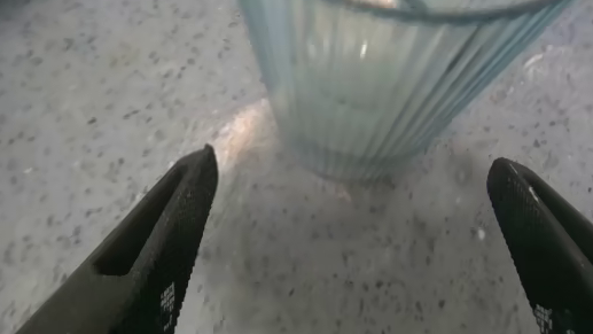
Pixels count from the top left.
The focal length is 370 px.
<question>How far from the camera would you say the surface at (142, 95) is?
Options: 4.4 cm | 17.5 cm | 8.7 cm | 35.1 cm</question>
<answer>17.5 cm</answer>
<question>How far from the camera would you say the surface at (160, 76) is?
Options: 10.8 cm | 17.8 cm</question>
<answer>17.8 cm</answer>
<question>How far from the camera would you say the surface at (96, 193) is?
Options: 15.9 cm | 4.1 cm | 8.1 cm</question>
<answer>15.9 cm</answer>
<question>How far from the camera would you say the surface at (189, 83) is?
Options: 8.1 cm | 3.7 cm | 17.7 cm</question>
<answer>17.7 cm</answer>
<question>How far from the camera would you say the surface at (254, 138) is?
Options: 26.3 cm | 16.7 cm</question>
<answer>16.7 cm</answer>
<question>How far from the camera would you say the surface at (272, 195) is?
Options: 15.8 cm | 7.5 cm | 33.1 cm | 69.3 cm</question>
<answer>15.8 cm</answer>
